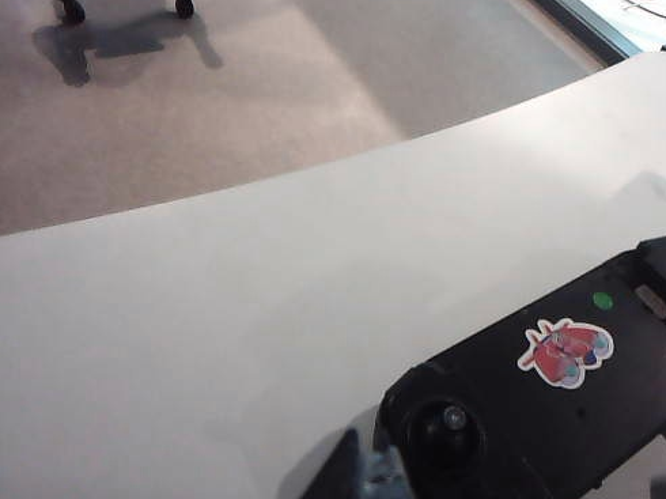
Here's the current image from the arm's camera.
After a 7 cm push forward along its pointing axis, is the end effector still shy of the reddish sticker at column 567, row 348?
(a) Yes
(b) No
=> (a) Yes
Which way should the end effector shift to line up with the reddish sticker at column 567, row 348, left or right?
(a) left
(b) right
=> (b) right
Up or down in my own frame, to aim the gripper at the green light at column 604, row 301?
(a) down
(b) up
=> (a) down
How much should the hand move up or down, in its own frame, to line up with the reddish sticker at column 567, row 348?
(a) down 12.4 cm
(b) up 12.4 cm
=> (a) down 12.4 cm
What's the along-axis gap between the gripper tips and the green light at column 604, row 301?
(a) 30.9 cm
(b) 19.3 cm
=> (b) 19.3 cm
